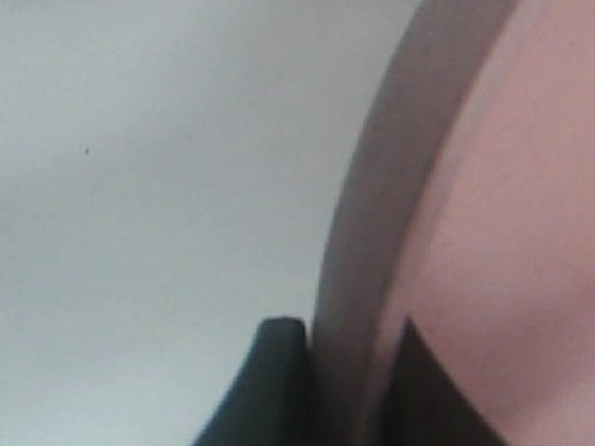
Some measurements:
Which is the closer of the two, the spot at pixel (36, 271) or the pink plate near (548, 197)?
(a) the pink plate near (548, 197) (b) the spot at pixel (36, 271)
a

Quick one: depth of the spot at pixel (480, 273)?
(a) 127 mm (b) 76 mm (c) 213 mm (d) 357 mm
a

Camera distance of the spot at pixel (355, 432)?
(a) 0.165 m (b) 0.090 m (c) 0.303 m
b

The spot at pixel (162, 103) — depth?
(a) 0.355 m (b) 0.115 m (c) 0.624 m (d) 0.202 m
d

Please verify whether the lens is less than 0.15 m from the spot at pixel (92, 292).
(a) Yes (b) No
b

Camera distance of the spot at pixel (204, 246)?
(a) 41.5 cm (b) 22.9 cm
b

